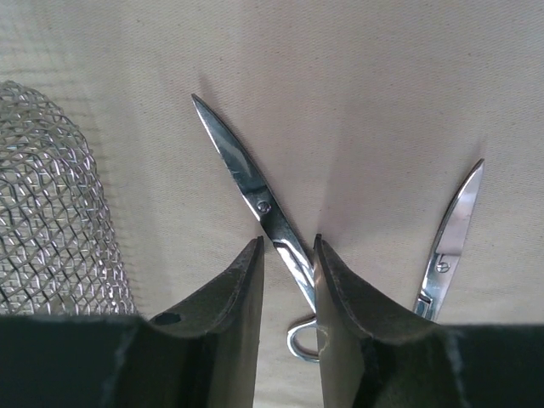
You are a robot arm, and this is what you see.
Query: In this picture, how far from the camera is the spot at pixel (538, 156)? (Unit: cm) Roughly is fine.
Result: roughly 12 centimetres
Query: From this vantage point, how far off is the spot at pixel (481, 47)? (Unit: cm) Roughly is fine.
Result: roughly 11 centimetres
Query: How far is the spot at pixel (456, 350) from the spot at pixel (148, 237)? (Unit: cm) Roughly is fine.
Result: roughly 14 centimetres
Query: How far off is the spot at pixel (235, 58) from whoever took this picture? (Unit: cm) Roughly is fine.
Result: roughly 12 centimetres
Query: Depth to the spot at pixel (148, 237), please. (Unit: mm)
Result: roughly 158 millimetres
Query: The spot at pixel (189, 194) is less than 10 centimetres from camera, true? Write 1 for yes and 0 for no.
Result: 0
